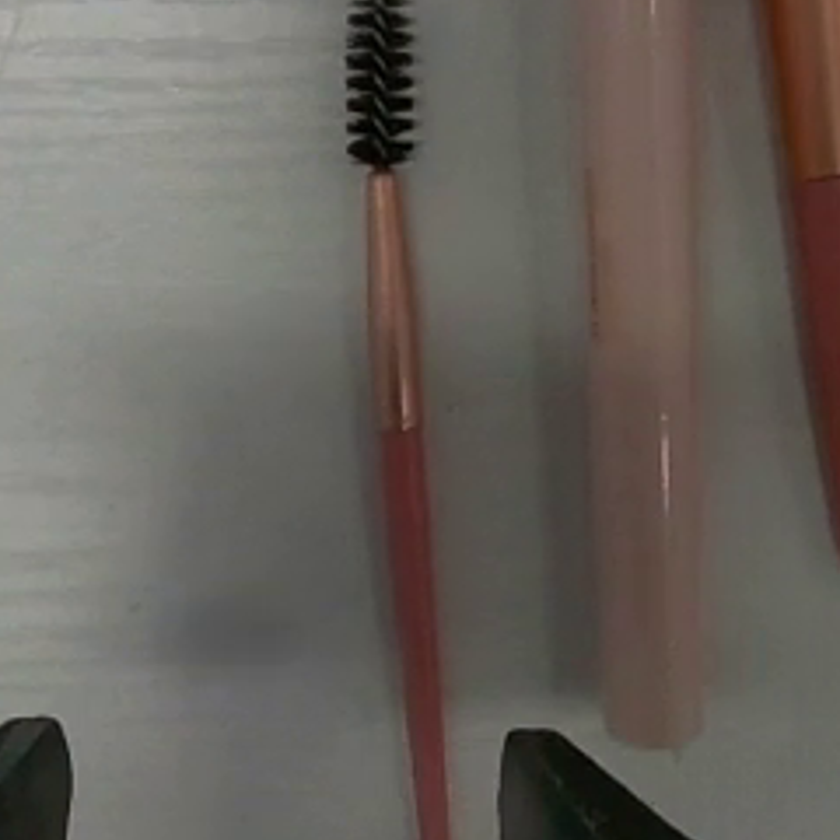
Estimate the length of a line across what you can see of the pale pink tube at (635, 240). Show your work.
Real size ≈ 1.2 cm
Opposite edges: (589, 242), (693, 239)
Apparent size = √((693 - 589)² + (242 - 239)²) = 104 px
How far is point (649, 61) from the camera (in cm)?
14.8
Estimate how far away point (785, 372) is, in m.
0.161
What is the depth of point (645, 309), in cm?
15.5
